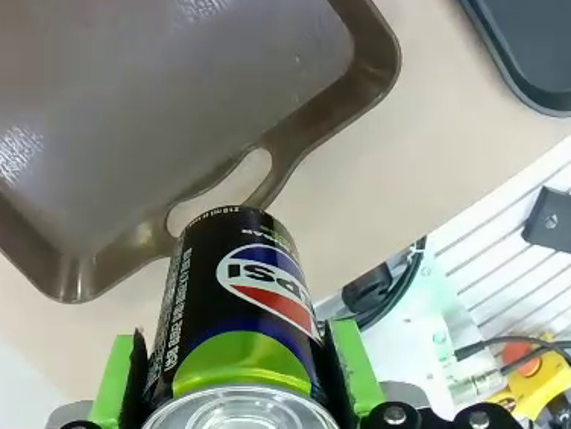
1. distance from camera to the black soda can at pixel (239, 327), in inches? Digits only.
4.8
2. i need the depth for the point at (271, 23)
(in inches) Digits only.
12.2
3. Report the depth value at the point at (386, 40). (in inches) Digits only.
11.8
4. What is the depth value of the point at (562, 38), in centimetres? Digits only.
32.4
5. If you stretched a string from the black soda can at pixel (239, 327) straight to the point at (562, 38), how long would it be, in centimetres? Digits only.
31.5
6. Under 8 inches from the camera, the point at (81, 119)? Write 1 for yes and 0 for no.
0
